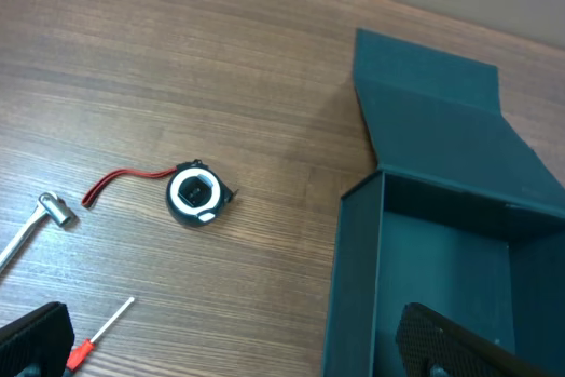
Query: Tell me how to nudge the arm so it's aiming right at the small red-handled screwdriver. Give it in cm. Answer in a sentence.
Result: The end effector points straight at the small red-handled screwdriver after shifting 12.9 centimeters to the left and 17.0 centimeters down.
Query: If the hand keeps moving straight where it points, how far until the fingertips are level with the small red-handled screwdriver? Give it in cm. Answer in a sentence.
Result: Depth-wise, along the approach, the small red-handled screwdriver lies in front of the fingers by 12.9 centimeters.
